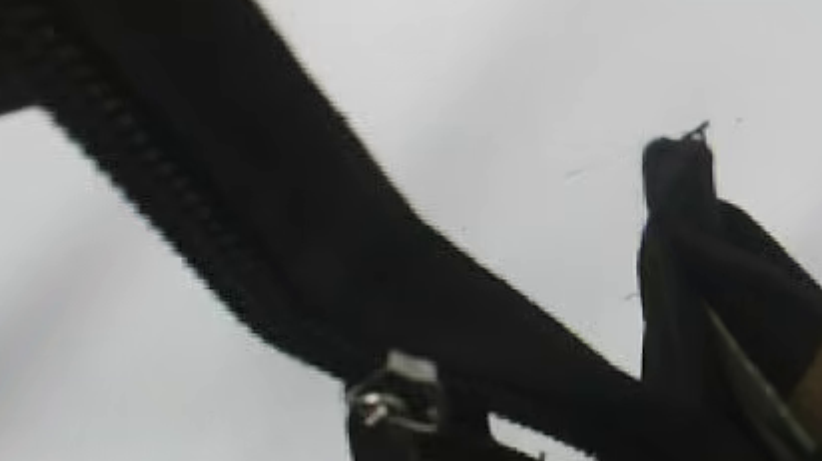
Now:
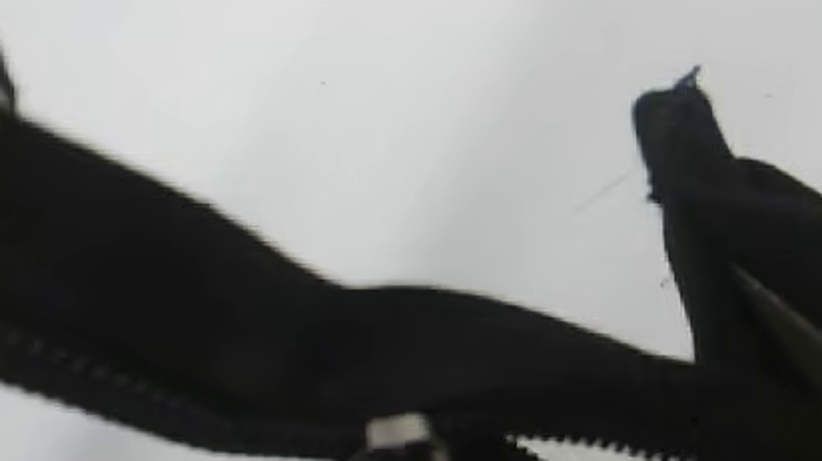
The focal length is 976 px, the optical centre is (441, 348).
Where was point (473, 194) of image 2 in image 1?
[444, 170]
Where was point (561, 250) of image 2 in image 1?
[516, 242]
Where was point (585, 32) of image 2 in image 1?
[582, 42]
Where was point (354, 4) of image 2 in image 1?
out of view
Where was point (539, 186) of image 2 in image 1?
[508, 177]
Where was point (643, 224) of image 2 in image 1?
[596, 236]
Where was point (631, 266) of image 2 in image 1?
[577, 272]
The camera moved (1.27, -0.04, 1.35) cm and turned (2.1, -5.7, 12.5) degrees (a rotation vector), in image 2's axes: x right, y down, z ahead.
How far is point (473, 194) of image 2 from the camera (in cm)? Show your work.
In image 1: (444, 170)
Lens distortion: small
Corrected for the turn = (444, 170) rotated by (-2.1, 5.7, -12.5) degrees = (506, 199)
Shift in x = 506 - 473 = 33 px
Pixels from centre = 506 - 441 = 65 px
Depth = (focal length × move right - pixels from centre × move ahead) / shift = (976 × 1.27 - 65 × 1.35) / 33 = (1239.52 - 87.75) / 33 = 1151.77 / 33 = 34.9 cm
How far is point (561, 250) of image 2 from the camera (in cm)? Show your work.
In image 1: (516, 242)
Lens distortion: small
Corrected for the turn = (516, 242) rotated by (-2.1, 5.7, -12.5) degrees = (592, 252)
Shift in x = 592 - 561 = 31 px
Pixels from centre = 592 - 441 = 151 px
Depth = (focal length × move right - pixels from centre × move ahead) / shift = (976 × 1.27 - 151 × 1.35) / 31 = (1239.52 - 203.85) / 31 = 1035.67 / 31 = 33.4 cm
